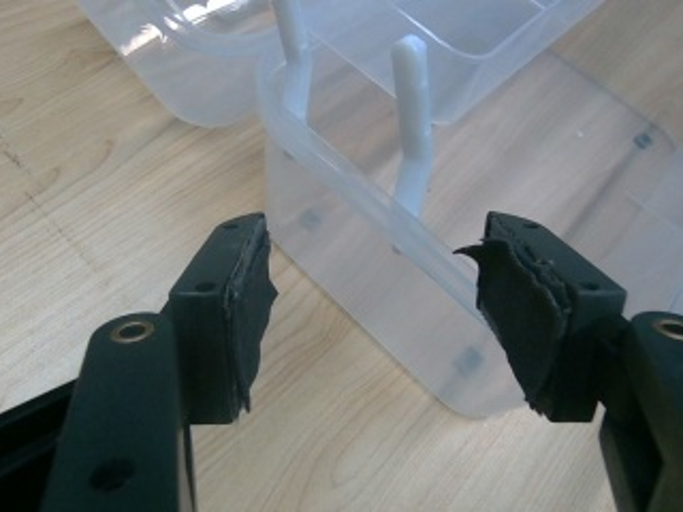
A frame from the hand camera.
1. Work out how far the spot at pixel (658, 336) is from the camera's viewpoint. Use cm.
6.8cm.
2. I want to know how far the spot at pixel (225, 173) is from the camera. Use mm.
278mm.
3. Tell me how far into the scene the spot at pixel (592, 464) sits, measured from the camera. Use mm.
235mm.
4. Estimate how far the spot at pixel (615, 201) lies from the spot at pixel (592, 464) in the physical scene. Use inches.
7.2in.
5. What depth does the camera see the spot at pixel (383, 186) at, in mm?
293mm.
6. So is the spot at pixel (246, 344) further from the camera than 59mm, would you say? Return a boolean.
True
